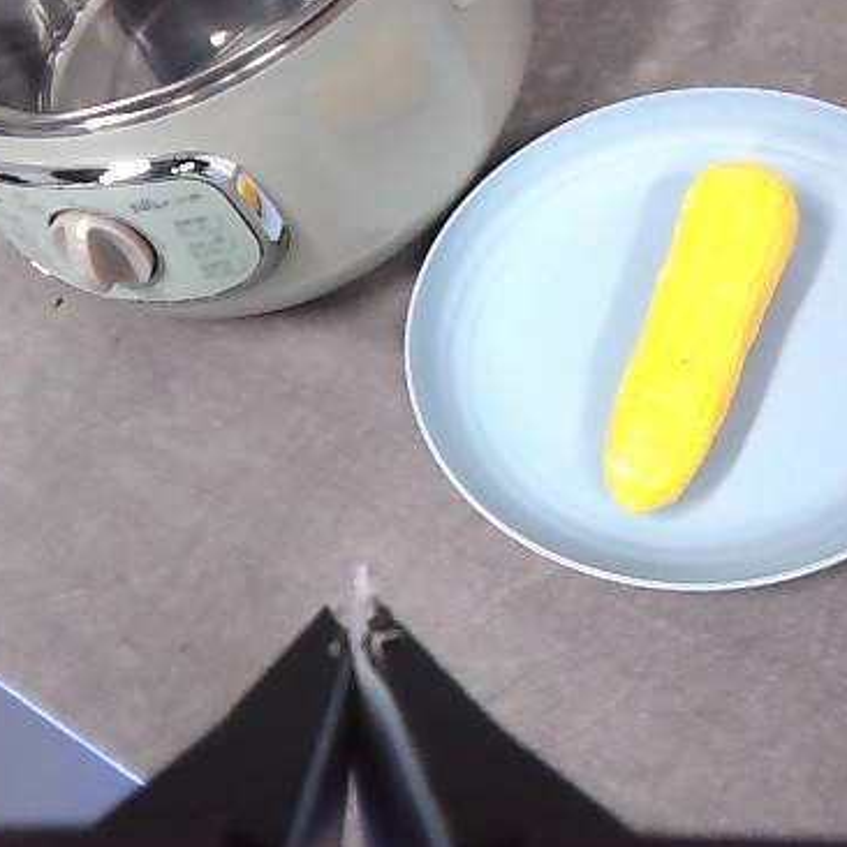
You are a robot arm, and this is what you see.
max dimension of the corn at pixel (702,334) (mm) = 129
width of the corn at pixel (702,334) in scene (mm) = 35
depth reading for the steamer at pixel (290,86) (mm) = 333
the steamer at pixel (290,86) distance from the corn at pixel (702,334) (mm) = 157
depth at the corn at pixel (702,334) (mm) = 345
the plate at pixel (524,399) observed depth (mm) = 392
